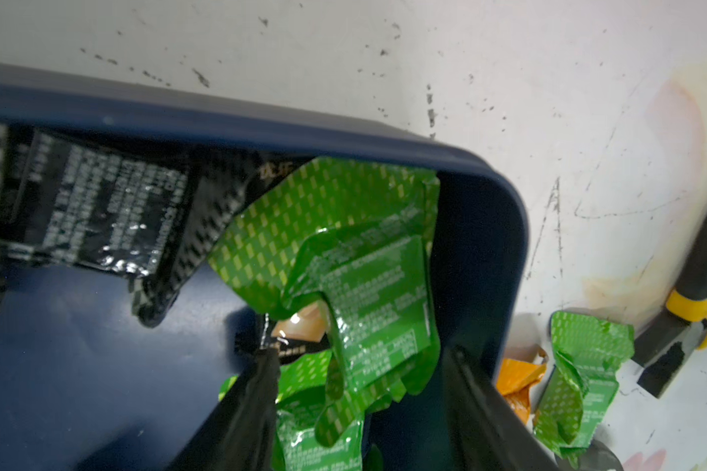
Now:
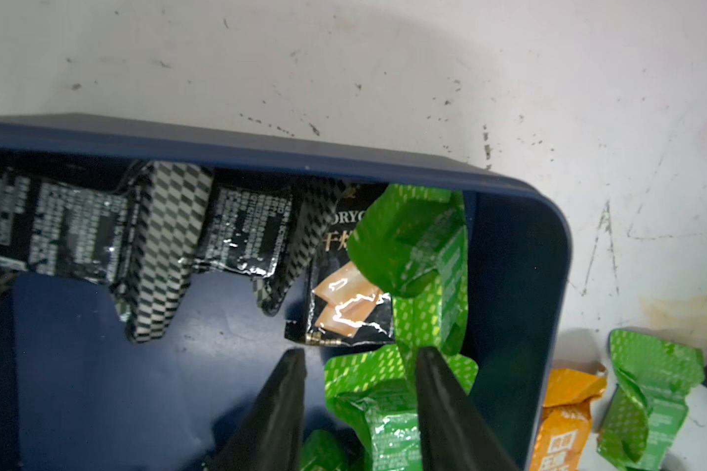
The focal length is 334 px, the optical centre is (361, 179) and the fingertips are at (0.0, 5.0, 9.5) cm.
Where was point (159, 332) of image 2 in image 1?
out of view
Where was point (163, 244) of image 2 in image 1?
out of view
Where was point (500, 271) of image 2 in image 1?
[443, 260]
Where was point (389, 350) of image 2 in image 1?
[310, 358]
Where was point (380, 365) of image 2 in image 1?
[299, 374]
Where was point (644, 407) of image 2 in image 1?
[580, 388]
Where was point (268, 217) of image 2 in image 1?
[150, 195]
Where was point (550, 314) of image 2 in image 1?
[503, 304]
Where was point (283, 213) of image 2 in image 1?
[173, 190]
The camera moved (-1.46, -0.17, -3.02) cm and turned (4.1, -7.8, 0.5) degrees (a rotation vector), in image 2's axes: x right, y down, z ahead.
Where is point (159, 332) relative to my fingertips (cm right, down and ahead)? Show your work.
Match in image 1: out of view, so can't triangulate
Estimated depth ≈ 12.0 cm
Right of the camera ≈ -7.3 cm
Down from the camera ≈ 5.2 cm
From the fingertips = (right, down, depth) − fingertips = (-7.3, 5.2, 12.0) − (0.0, 5.0, 9.5) = (-7.3, 0.2, 2.5) cm
If I closed now, would that point be between the fingertips? no
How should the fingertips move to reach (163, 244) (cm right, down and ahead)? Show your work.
Match in image 1: out of view, so can't triangulate
Estimated depth ≈ 10.8 cm
Right of the camera = (x − centre x) × depth ÷ focal length = (163 − 361) × 10.8 ÷ 334 = -6.4 cm
Down from the camera = (y − centre y) × depth ÷ focal length = (244 − 179) × 10.8 ÷ 334 = 2.1 cm
From the fingertips = (right, down, depth) − fingertips = (-6.4, 2.1, 10.8) − (0.0, 5.0, 9.5) = (-6.4, -2.9, 1.3) cm
If I closed now, would that point be between the fingertips? no
